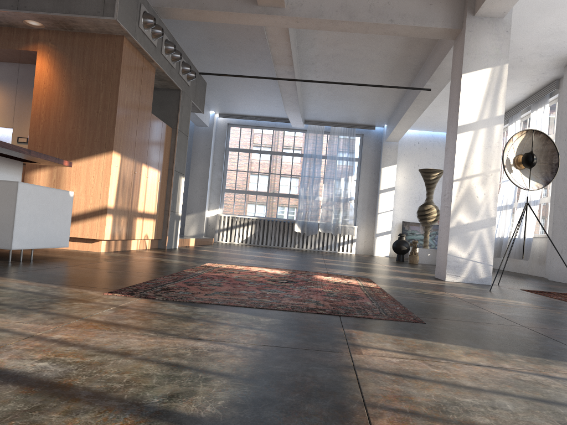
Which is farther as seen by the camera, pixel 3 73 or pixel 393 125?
pixel 393 125

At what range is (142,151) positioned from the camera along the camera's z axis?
7055mm

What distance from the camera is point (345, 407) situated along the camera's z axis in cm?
124

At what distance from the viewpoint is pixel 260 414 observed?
114 centimetres

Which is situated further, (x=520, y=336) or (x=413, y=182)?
(x=413, y=182)

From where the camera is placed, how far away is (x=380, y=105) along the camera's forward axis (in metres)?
12.7

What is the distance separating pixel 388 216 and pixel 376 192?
923 millimetres

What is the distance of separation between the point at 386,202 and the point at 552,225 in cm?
585

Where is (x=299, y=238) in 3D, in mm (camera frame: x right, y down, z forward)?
(-138, 458, 14953)

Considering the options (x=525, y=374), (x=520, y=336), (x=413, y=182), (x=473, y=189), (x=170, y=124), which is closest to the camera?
(x=525, y=374)

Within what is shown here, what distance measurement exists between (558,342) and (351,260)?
773cm

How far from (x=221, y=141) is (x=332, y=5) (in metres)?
9.33

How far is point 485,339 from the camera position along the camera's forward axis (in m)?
2.36

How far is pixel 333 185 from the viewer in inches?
590

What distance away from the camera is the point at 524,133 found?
5809 mm

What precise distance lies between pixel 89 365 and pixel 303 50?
8.84 m

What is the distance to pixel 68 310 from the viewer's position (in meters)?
2.18

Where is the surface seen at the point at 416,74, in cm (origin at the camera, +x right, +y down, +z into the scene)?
(233, -309, 1023)

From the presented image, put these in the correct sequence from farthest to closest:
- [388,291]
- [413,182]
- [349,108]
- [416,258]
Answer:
[413,182] → [349,108] → [416,258] → [388,291]

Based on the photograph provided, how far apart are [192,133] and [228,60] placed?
5499 millimetres

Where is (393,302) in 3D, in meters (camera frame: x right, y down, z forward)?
(0.64, 0.57, 3.48)

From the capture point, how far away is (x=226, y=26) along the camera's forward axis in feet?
28.3

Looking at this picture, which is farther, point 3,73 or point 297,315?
point 3,73
